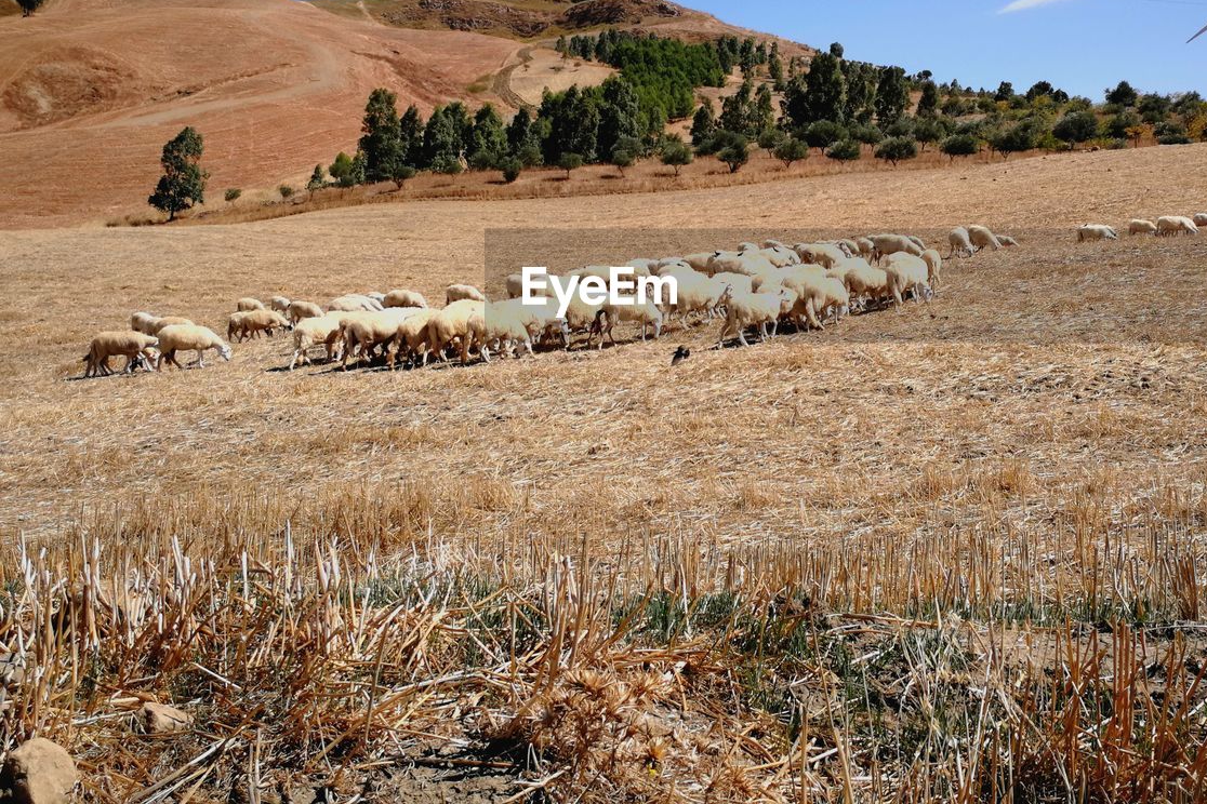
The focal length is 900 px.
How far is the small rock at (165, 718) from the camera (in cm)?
368.6
